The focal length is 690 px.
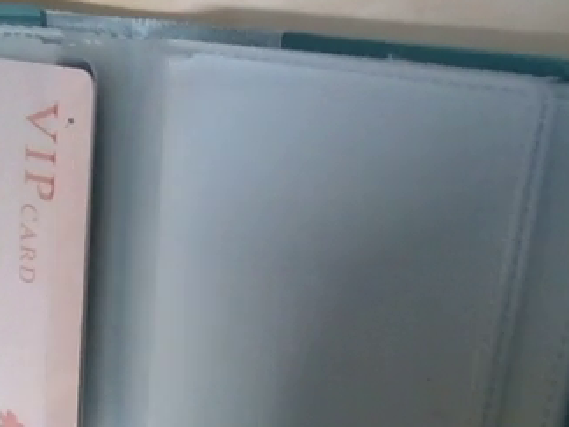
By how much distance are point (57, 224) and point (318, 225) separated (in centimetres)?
4.7

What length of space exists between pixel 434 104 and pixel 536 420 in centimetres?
4.7

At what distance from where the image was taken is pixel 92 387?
124 mm

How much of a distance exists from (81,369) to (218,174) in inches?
1.79

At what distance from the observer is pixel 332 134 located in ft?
0.329

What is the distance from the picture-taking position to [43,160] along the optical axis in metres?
0.119

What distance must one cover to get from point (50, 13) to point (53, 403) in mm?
70

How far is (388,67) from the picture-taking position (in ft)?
0.320

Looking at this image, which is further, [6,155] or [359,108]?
[6,155]

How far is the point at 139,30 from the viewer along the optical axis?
0.114 m

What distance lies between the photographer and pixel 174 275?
0.371ft

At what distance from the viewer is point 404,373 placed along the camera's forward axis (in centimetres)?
10.2

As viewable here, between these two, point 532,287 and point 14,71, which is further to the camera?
point 14,71

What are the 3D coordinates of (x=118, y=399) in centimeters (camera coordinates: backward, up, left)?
(-12.1, -3.3, 3.0)

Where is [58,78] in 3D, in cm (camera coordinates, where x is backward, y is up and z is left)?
(-11.5, 2.2, 3.7)

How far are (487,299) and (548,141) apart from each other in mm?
23

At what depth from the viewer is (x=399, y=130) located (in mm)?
97

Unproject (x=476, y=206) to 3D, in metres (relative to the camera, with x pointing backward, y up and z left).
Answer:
(-0.096, 0.001, -0.026)

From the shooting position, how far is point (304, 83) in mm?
101
